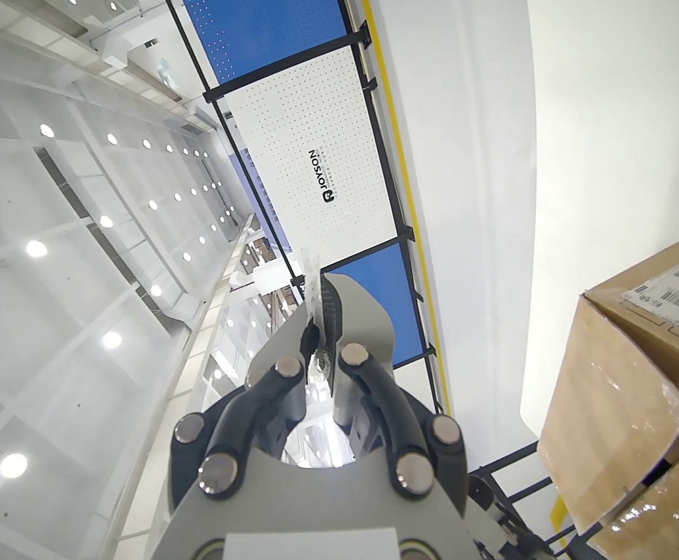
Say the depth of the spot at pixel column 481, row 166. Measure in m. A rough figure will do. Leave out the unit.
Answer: 1.33
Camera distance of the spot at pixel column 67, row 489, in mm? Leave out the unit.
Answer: 2806
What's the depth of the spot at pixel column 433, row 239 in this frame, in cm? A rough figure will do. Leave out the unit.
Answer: 207
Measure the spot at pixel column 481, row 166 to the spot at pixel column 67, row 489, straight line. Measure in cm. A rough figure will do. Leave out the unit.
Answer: 539
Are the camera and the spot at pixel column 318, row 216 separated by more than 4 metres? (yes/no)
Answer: No.
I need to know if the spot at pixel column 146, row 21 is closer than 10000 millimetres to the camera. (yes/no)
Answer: Yes.
